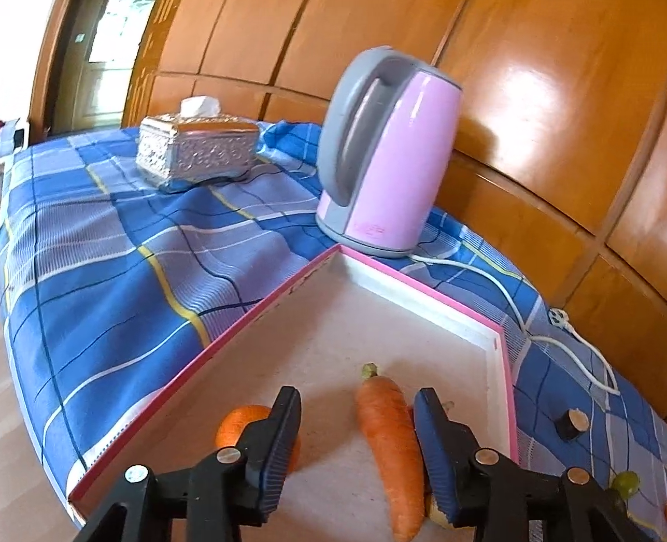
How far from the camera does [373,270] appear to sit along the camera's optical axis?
1.022 ft

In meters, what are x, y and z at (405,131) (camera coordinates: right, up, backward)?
(0.076, 0.157, -0.323)

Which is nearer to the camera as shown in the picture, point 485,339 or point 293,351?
point 293,351

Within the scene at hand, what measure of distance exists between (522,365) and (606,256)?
29.5cm

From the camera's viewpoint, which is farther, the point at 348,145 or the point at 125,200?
the point at 125,200

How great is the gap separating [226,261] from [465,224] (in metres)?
0.415

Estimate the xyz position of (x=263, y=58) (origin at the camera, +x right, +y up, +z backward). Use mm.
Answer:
(-190, 558, -680)

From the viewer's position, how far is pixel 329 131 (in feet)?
0.971

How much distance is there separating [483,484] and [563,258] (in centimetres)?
51.8

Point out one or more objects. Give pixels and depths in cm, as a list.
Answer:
- silver tissue box (198, 149): 39.9 cm

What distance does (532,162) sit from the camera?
1.413 feet

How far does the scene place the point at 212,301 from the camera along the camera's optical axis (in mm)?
218

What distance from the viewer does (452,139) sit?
0.355m

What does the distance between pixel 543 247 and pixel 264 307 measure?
18.61 inches

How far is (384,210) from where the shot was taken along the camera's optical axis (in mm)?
366

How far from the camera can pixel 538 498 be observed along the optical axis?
2.04 inches

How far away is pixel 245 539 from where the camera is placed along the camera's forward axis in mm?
100

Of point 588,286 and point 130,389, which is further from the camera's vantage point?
point 588,286
